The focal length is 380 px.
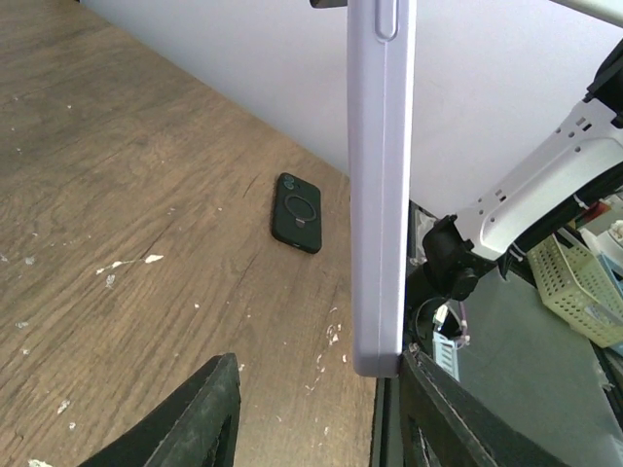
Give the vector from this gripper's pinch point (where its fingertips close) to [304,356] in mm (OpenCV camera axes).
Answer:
(-13, 98, 327)

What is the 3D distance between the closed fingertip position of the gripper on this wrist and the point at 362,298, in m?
0.024

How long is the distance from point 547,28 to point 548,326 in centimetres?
55.5

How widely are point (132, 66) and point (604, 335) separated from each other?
3.518 ft

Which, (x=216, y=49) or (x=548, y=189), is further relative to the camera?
(x=216, y=49)

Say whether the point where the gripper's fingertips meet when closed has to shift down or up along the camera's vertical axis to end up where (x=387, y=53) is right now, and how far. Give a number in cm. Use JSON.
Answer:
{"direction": "up", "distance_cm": 7.3}

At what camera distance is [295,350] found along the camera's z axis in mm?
422

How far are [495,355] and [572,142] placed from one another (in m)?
0.367

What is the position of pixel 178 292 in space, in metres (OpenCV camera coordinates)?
(-0.142, 0.057, 0.394)

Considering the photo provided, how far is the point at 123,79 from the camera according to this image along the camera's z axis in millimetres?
585

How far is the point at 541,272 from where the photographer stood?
0.877 m

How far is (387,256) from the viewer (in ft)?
0.279

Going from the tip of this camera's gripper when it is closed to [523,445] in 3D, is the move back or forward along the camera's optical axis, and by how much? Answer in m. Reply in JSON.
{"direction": "back", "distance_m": 0.041}

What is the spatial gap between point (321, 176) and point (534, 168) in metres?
0.371

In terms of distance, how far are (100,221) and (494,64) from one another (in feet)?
2.127

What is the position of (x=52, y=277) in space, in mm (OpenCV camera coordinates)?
(-235, 36, 337)

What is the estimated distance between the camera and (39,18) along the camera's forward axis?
577 mm

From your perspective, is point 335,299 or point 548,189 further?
point 335,299

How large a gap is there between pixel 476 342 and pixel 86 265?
0.555m

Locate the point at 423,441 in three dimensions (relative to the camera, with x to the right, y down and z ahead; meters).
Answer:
(0.023, 0.043, 0.079)

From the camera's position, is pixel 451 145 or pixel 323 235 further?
pixel 451 145

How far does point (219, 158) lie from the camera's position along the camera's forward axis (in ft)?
1.904

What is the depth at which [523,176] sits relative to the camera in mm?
423

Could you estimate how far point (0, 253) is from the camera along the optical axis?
0.328 meters

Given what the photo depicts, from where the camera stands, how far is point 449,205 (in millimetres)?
823

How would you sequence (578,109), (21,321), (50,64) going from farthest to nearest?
(50,64)
(578,109)
(21,321)

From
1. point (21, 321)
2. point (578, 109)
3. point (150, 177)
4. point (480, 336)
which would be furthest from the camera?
point (480, 336)
